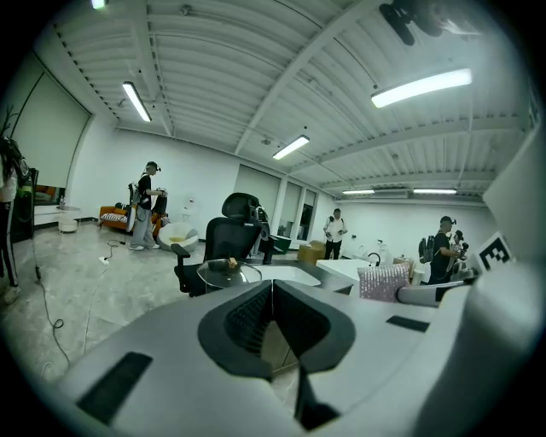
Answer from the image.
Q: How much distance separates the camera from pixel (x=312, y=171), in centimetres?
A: Roughly 403.8 centimetres.
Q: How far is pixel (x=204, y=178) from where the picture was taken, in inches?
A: Maybe 128.9 inches.
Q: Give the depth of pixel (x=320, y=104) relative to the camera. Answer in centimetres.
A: Somewhere near 150.3 centimetres.
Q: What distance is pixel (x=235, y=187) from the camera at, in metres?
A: It's roughly 3.788 metres from the lens.
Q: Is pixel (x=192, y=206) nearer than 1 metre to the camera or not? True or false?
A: false
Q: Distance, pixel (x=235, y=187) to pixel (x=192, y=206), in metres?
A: It comes to 1.376 metres.
